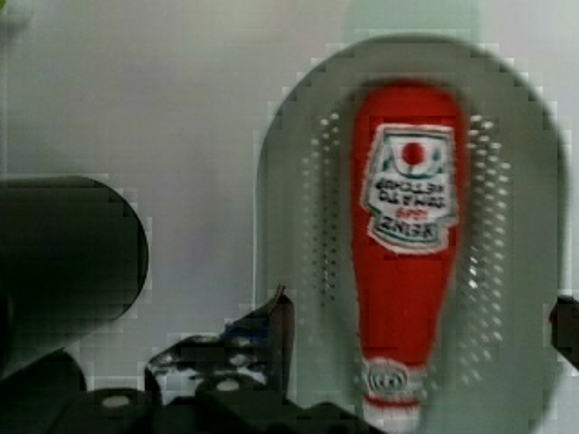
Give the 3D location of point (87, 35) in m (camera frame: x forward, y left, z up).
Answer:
(0.325, 0.115, 0.104)

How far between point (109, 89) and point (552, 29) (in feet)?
0.799

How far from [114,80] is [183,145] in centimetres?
5.4

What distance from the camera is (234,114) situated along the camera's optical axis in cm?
31.7

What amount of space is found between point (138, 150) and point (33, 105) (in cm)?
6.6

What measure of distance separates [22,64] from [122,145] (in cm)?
7.4

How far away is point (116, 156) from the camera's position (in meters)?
0.326

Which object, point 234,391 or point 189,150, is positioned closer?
point 234,391

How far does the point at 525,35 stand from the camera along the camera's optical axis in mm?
284

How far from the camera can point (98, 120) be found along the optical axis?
0.326m

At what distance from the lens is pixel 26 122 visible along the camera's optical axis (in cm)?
33.0

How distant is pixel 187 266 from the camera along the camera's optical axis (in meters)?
0.325

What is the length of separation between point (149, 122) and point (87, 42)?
58 millimetres

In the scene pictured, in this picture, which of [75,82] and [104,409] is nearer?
[104,409]

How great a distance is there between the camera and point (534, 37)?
0.929 feet

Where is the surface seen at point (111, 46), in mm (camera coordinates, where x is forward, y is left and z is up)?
(324, 102, 98)

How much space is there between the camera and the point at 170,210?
325 millimetres

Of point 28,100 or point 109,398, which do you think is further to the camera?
point 28,100

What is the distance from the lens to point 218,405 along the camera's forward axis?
0.097m

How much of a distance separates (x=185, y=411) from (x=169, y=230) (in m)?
0.229

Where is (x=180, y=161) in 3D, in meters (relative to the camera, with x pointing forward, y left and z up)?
(0.322, 0.063, 0.032)
